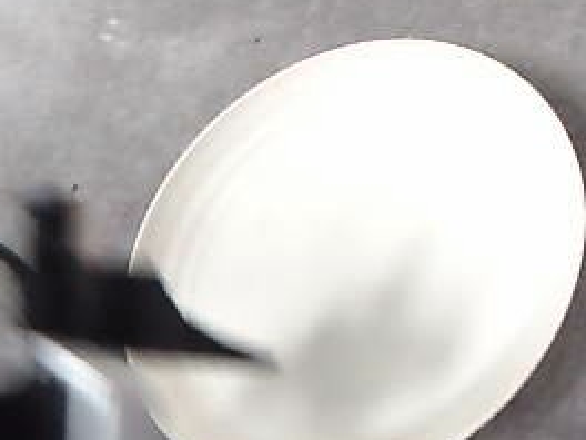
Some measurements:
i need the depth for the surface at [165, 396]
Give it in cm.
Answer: 43.6cm from the camera.
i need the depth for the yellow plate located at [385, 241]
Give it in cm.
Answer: 42.9cm from the camera.
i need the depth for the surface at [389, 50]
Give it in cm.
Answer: 43.9cm from the camera.
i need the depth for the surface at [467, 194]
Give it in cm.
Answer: 41.6cm from the camera.
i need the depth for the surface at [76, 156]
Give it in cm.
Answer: 54.1cm from the camera.
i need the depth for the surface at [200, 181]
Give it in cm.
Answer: 48.7cm from the camera.
